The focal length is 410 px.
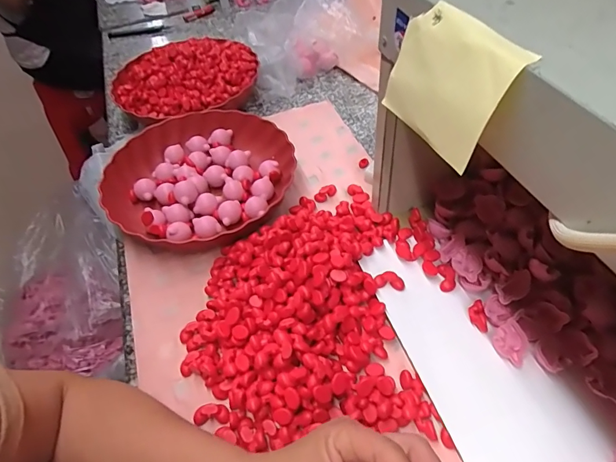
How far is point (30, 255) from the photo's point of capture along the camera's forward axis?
119.3 cm

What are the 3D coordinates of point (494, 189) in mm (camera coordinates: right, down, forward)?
(206, -46, 447)

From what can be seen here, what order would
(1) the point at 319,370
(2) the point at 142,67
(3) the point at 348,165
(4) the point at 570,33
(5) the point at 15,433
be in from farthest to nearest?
(2) the point at 142,67
(3) the point at 348,165
(1) the point at 319,370
(5) the point at 15,433
(4) the point at 570,33

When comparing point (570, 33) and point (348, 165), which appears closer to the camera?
point (570, 33)

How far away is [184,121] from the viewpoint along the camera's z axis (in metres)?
0.601

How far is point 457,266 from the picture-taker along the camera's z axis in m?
0.414

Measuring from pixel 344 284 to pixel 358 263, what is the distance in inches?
1.74

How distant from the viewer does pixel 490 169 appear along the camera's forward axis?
1.436ft

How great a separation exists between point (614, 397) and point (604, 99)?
10.85 inches

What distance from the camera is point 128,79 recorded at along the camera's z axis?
68.1 cm

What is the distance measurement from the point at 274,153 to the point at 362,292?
0.256m

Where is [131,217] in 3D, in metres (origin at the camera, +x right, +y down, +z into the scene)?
(-0.221, -0.016, 0.506)

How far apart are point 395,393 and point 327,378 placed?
6.2 cm

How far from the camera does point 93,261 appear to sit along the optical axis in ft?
3.614

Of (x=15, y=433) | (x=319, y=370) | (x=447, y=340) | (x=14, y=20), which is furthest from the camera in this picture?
(x=14, y=20)

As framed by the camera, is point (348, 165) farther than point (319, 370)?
Yes

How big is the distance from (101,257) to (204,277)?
2.572 ft

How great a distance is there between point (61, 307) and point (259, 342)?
3.134ft

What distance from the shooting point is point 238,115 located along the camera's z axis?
605 mm

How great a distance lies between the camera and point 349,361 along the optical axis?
0.379 m

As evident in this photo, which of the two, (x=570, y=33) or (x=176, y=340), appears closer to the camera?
(x=570, y=33)

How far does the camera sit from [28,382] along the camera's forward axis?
0.332 metres

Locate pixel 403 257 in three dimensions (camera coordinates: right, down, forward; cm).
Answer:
(10.4, 2.9, 44.3)
